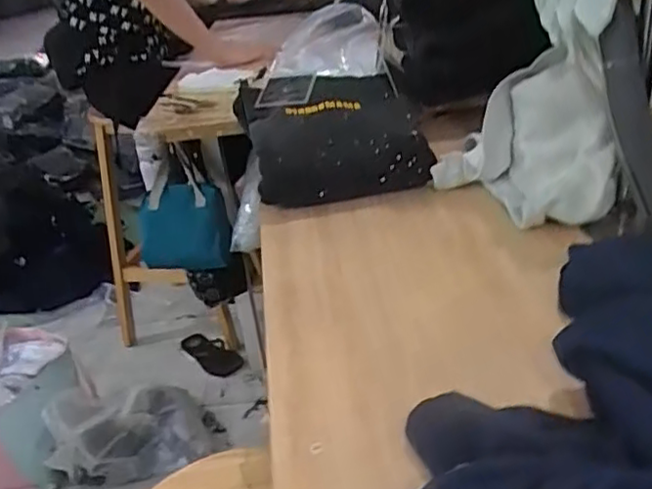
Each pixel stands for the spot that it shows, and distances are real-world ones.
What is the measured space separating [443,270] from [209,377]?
124.0 cm

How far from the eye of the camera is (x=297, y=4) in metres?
1.840

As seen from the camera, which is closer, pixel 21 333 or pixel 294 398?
pixel 294 398

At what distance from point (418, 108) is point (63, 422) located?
1.069m

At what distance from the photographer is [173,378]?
189.8cm

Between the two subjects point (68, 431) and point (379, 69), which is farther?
point (68, 431)

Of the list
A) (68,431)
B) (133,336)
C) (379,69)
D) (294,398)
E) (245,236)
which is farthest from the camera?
(133,336)

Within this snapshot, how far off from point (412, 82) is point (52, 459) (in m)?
1.113

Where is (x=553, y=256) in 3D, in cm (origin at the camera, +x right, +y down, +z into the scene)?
(26.9, 1.4, 77.5)

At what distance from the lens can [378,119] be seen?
1.014 meters

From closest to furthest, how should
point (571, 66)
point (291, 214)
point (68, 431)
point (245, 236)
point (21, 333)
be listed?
point (571, 66)
point (291, 214)
point (245, 236)
point (68, 431)
point (21, 333)

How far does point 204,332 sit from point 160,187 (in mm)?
712

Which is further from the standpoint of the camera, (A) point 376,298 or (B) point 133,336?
(B) point 133,336

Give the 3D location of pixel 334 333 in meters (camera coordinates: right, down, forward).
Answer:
(0.010, 0.099, 0.723)

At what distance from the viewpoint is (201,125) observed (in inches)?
48.23

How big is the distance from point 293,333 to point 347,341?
61mm

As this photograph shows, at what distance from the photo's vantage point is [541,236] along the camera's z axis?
2.608ft

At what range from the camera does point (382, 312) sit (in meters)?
0.735

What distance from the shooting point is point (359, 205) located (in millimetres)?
920

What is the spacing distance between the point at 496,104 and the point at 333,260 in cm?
30.2

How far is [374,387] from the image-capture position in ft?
2.281

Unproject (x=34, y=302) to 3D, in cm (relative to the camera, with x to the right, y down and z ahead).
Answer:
(-99.9, 19.9, 225.0)

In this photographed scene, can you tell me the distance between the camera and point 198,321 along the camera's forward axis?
2020 mm
